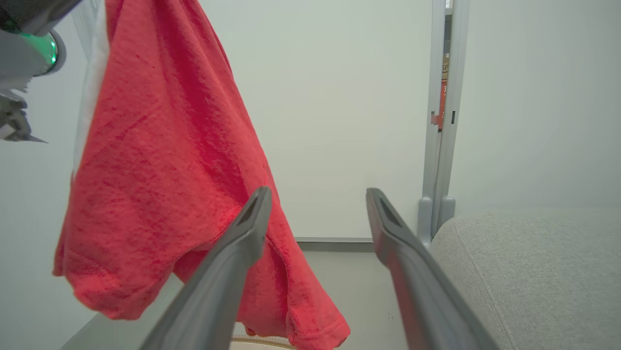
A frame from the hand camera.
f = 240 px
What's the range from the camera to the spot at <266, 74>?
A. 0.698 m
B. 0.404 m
A.
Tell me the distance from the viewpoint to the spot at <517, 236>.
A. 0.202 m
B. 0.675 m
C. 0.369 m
C.
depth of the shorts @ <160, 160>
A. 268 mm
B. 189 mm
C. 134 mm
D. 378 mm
C.
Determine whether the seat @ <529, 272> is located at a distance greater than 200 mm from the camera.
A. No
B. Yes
B.
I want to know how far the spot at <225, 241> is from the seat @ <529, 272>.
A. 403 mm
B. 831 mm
A.
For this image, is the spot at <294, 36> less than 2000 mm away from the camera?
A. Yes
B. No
A.
